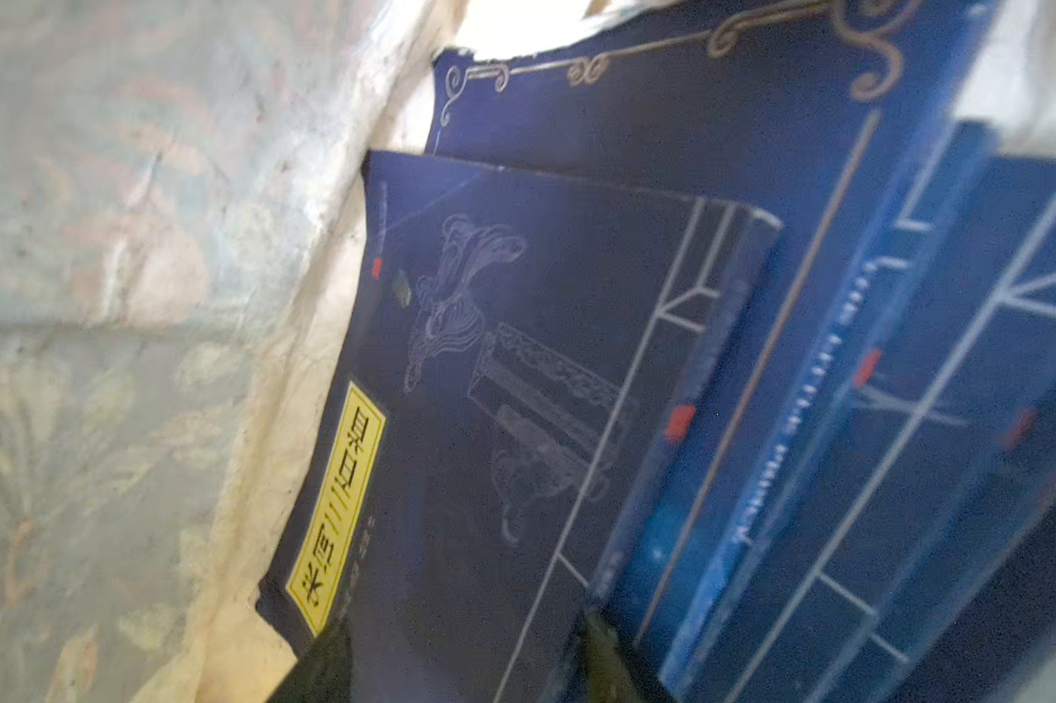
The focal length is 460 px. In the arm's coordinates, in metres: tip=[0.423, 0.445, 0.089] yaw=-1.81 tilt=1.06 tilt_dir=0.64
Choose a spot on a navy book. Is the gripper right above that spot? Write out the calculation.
Navy book: pixel (551, 301)
Spot straight below the gripper: (526, 639)
Offset right in the image ~ 0.007 m
Offset up in the image ~ 0.072 m
Image right, in the arm's axes = (cos(yaw), sin(yaw)) = (cos(-1.81), sin(-1.81)) = (-0.237, -0.972)
Image up, in the arm's axes = (-sin(yaw), cos(yaw)) = (0.972, -0.237)
Move = offset right * image right + offset up * image up = 0.007 * (-0.237, -0.972) + 0.072 * (0.972, -0.237) = (0.068, -0.024) m
New position = tip + move = (0.423, 0.445) + (0.068, -0.024) = (0.491, 0.421) m
Distance to move = sqrt(0.068**2 + (-0.024)**2) = 0.072 m
Lined up (within 0.02 m)? 0.072 >= 0.02, so no
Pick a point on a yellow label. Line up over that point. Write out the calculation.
Yellow label: pixel (320, 565)
Spot straight below the gripper: (526, 639)
Offset right in the image ~ -0.102 m
Offset up in the image ~ -0.001 m
Image right, in the arm's axes = (cos(yaw), sin(yaw)) = (cos(-1.81), sin(-1.81)) = (-0.237, -0.972)
Image up, in the arm's axes = (-sin(yaw), cos(yaw)) = (0.972, -0.237)
Move = offset right * image right + offset up * image up = -0.102 * (-0.237, -0.972) + (-0.001) * (0.972, -0.237) = (0.023, 0.099) m
New position = tip + move = (0.423, 0.445) + (0.023, 0.099) = (0.446, 0.544) m
Distance to move = sqrt(0.023**2 + 0.099**2) = 0.102 m
Lined up before moving (within 0.02 m)? 0.102 >= 0.02, so no
